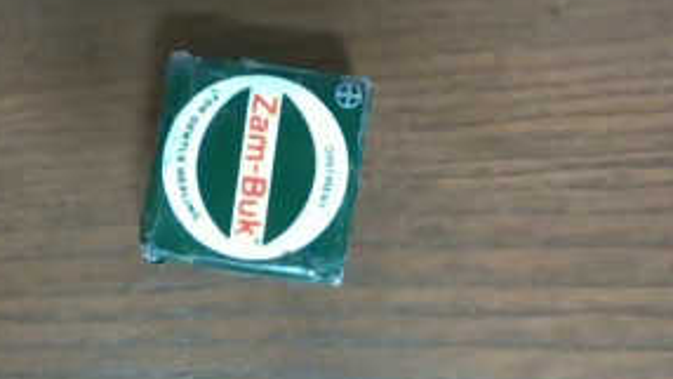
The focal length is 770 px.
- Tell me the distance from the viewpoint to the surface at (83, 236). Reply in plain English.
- Approximately 24.7 cm.
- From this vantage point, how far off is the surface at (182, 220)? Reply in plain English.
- About 22.6 cm from the camera.
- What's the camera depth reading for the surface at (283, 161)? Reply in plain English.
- Somewhere near 23.2 cm.
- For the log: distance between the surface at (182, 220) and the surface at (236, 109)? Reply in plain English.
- It's about 3.7 cm.
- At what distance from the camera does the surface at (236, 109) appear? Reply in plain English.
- It's roughly 23.0 cm from the lens.
